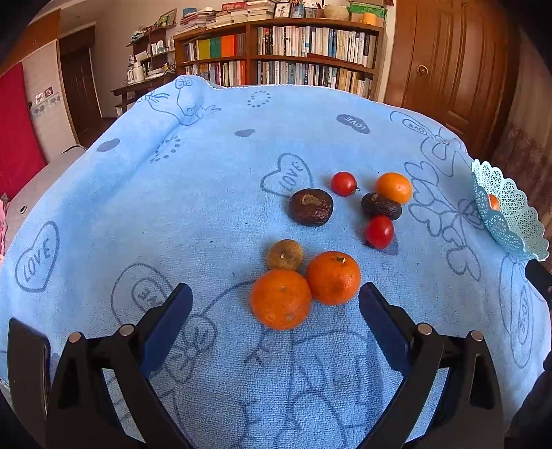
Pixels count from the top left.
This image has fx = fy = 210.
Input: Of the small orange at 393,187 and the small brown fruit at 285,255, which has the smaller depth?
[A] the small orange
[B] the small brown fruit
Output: [B]
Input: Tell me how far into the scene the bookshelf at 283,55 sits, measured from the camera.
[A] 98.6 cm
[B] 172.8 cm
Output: [A]
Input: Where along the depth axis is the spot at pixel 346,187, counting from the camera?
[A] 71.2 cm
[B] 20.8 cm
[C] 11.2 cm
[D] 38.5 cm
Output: [B]
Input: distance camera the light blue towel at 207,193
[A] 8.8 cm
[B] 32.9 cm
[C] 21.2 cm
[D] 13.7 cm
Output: [C]
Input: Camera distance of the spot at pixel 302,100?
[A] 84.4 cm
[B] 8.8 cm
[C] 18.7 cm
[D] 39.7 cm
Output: [D]
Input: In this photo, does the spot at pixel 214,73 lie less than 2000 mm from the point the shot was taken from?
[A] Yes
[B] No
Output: [A]
